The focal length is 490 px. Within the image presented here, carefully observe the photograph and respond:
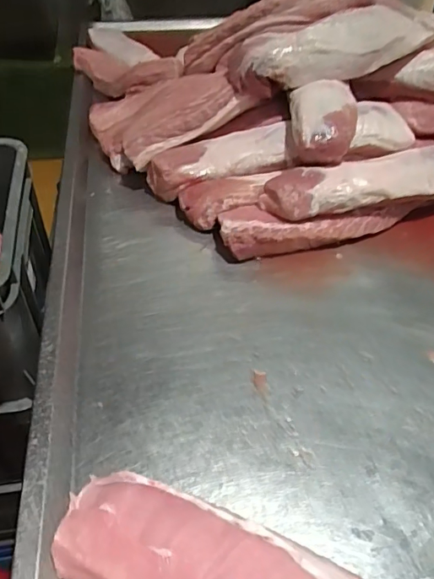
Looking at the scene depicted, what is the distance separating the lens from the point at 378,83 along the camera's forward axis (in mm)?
1133

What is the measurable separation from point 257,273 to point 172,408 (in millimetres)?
318

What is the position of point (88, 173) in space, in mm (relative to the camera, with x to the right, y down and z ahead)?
(-288, -259, 1109)

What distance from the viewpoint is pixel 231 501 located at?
553 millimetres

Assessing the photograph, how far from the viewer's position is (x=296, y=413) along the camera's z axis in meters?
0.64

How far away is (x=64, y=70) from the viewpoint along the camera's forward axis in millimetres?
2325

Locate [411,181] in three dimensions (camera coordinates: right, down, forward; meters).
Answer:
(0.359, -0.198, 0.920)

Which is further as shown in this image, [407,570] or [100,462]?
[100,462]

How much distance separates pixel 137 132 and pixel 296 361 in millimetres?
577

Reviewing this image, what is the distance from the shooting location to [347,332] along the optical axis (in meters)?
0.75

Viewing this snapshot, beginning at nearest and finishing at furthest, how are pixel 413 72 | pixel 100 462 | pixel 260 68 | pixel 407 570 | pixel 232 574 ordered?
1. pixel 232 574
2. pixel 407 570
3. pixel 100 462
4. pixel 260 68
5. pixel 413 72

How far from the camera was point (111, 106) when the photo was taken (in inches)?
46.97

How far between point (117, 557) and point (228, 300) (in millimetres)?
431

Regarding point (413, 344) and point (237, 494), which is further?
point (413, 344)

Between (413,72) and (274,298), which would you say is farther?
(413,72)

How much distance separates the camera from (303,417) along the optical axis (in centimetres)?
63.9

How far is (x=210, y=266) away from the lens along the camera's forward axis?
0.87 m

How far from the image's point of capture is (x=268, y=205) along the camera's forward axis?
2.928 feet

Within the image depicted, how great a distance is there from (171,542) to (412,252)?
27.04 inches

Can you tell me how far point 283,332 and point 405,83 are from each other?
0.72 meters

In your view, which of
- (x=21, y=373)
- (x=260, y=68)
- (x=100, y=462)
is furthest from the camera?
(x=260, y=68)

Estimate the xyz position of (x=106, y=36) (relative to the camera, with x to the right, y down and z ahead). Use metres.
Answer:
(-0.337, -0.770, 1.538)

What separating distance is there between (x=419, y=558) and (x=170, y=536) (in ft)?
0.89
